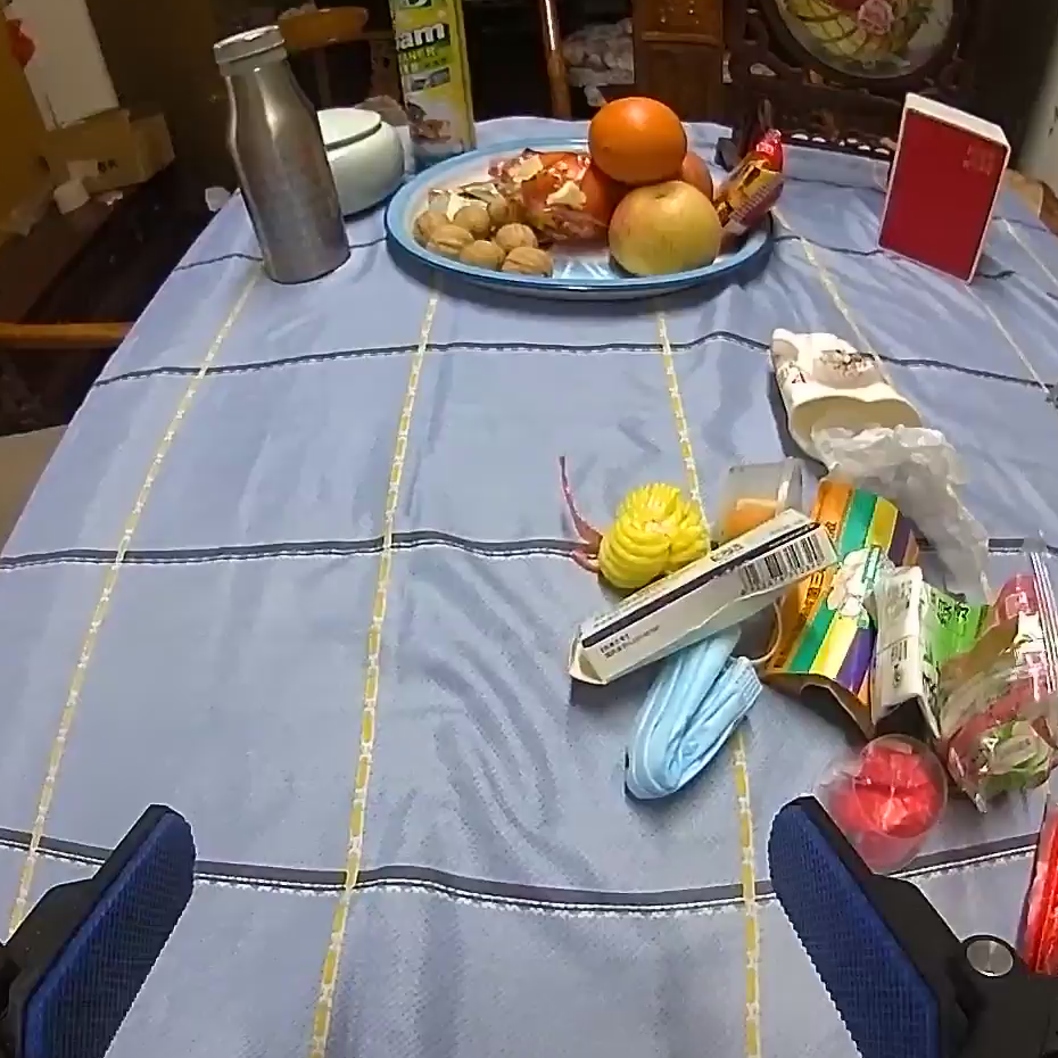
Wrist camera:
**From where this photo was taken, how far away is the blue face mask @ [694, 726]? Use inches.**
It's about 9.8 inches away.

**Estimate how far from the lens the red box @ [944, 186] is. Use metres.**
Roughly 0.402 metres.

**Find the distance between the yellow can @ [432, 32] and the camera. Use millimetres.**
The yellow can @ [432, 32] sits about 466 millimetres away.

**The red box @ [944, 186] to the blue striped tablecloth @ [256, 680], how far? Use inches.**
Around 24.5 inches, point to point.

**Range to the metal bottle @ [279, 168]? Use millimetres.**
It's roughly 423 millimetres from the lens.

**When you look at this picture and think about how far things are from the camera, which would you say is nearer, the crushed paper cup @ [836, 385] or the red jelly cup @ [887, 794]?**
the red jelly cup

